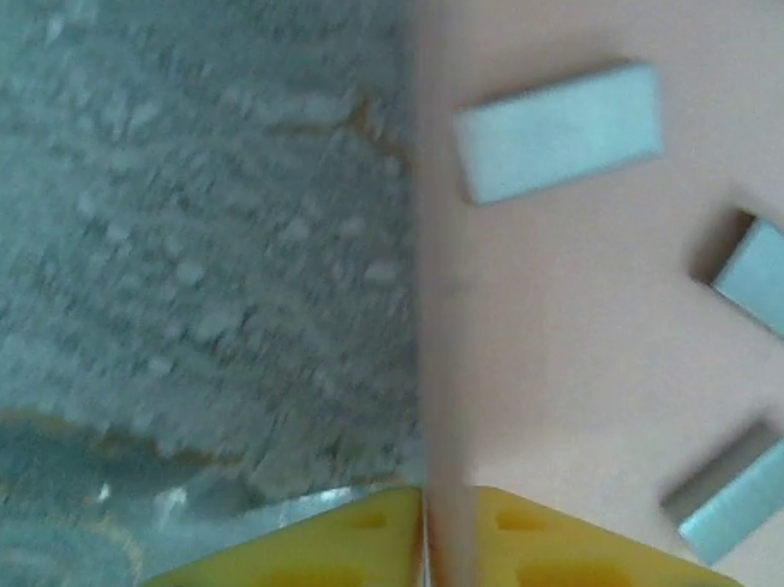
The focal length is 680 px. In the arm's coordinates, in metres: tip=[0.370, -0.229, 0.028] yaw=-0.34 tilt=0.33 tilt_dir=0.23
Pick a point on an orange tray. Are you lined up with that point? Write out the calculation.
Orange tray: pixel (596, 375)
Spot straight below the gripper: (423, 482)
Offset right in the image: about 0.027 m
Offset up in the image: about 0.015 m
Image right, in the arm's axes = (cos(yaw), sin(yaw)) = (cos(-0.34), sin(-0.34)) = (0.943, -0.333)
Image up, in the arm's axes = (-sin(yaw), cos(yaw)) = (0.333, 0.943)
Move = offset right * image right + offset up * image up = 0.027 * (0.943, -0.333) + 0.015 * (0.333, 0.943) = (0.030, 0.005) m
New position = tip + move = (0.370, -0.229) + (0.030, 0.005) = (0.400, -0.224) m
Distance to move = sqrt(0.030^2 + 0.005^2) = 0.030 m
Lined up (within 0.02 m)? 0.030 >= 0.02, so no
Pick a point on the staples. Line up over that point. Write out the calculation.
Staples: pixel (560, 134)
Spot straight below the gripper: (423, 482)
Offset right in the image: about 0.017 m
Offset up in the image: about 0.052 m
Image right, in the arm's axes = (cos(yaw), sin(yaw)) = (cos(-0.34), sin(-0.34)) = (0.943, -0.333)
Image up, in the arm's axes = (-sin(yaw), cos(yaw)) = (0.333, 0.943)
Move = offset right * image right + offset up * image up = 0.017 * (0.943, -0.333) + 0.052 * (0.333, 0.943) = (0.033, 0.043) m
New position = tip + move = (0.370, -0.229) + (0.033, 0.043) = (0.403, -0.186) m
Distance to move = sqrt(0.033^2 + 0.043^2) = 0.054 m
Lined up before moving (within 0.02 m)? 0.054 >= 0.02, so no
